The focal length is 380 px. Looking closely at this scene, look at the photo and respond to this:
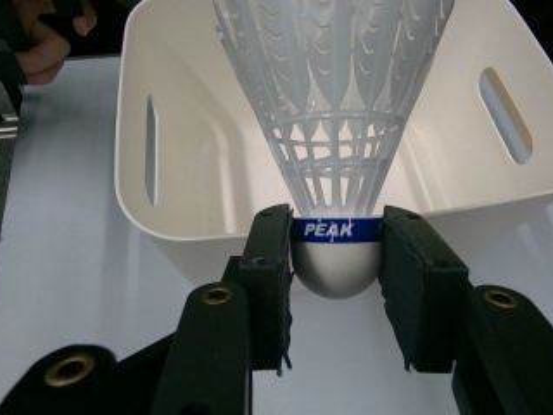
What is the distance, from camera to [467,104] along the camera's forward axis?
30.7 cm

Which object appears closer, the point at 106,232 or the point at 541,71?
the point at 541,71

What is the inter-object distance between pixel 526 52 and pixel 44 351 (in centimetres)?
40.5

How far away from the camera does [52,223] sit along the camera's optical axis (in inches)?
13.19

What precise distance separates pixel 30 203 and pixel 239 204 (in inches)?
7.28

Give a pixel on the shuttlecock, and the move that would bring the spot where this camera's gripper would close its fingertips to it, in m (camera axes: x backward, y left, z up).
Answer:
[334,130], offset (0.031, 0.003, 0.023)

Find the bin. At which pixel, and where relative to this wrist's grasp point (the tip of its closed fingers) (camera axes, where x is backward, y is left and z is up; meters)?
[192,111], offset (-0.209, 0.086, 0.087)

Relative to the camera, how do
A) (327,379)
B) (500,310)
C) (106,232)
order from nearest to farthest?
(500,310), (327,379), (106,232)

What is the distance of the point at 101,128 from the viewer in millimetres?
381

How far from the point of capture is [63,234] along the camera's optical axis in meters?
0.331

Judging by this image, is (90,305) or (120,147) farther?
(90,305)

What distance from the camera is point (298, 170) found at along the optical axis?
90mm

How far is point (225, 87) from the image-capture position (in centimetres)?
32.6

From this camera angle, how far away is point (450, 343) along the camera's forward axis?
71 mm

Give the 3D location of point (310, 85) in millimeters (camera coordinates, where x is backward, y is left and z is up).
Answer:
(-78, -7, 25)

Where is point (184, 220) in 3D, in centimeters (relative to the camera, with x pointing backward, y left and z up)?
(-28.4, 6.8, -1.0)

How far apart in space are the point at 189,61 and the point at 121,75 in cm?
8.7

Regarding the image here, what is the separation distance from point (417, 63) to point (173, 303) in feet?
0.900

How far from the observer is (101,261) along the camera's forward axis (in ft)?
1.051
